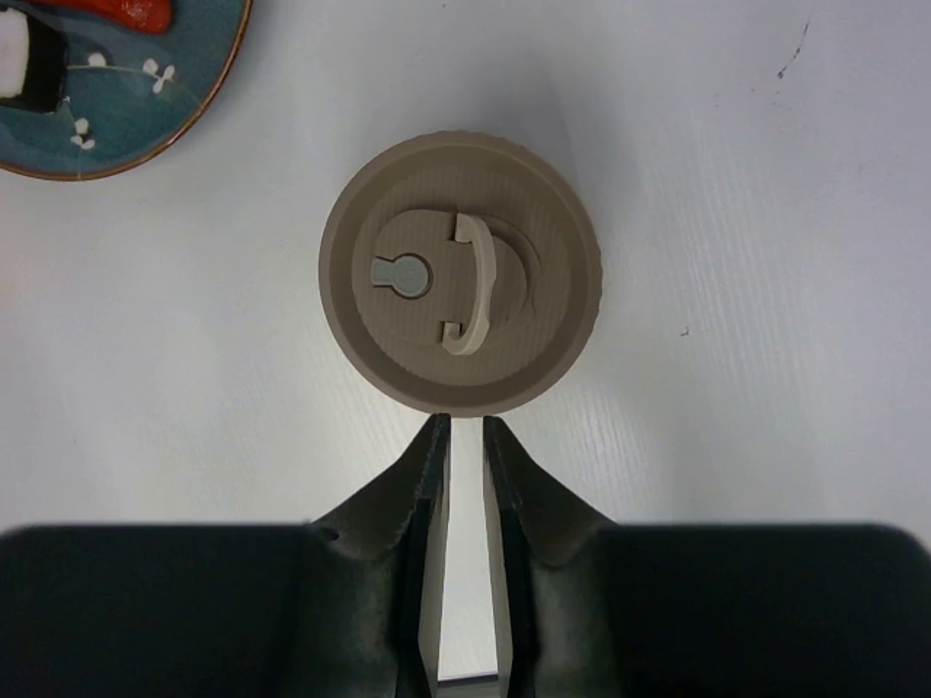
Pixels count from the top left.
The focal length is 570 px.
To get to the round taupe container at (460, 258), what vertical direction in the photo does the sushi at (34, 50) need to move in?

Down.

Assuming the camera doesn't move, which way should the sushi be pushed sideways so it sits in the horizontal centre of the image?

Right.

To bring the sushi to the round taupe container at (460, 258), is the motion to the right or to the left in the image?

Right.

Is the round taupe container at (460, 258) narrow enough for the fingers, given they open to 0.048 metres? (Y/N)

N.

